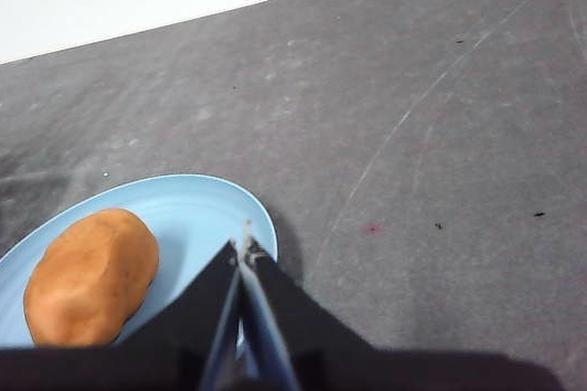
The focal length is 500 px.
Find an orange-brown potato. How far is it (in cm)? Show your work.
Location: (91, 281)
Edges: (44, 254), (136, 310)
Apparent span = √((136 - 44)² + (310 - 254)²) = 108 px
Real span ≈ 5.8 cm
Depth = focal length · real span / apparent span = 500 · 5.8 / 108 = 26.9 cm
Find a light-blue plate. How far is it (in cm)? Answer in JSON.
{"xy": [193, 212], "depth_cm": 35.4}
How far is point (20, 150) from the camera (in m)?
0.543
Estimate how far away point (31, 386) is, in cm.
5.2
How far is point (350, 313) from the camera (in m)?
0.256
